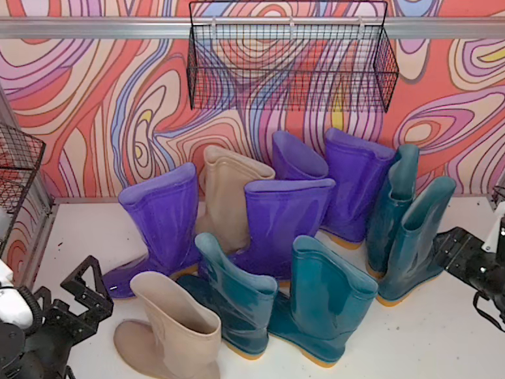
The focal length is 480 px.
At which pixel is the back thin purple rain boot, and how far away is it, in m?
(293, 157), 0.982 m
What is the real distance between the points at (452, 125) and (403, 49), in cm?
24.1
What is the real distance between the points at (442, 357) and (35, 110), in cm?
101.0
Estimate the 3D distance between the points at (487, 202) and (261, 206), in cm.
67.1
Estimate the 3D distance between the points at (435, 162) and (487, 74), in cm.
23.9
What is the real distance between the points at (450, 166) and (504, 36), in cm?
33.1
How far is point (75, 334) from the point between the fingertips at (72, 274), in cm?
10.2
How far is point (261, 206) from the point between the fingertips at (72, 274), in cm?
38.9
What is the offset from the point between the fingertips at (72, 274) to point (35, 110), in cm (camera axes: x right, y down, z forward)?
-23.9, -33.5, 41.8
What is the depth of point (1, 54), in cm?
96.2
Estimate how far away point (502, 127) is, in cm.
111.7
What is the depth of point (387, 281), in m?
0.974
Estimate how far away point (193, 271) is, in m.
1.047
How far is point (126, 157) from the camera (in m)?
1.167
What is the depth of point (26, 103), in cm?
104.0
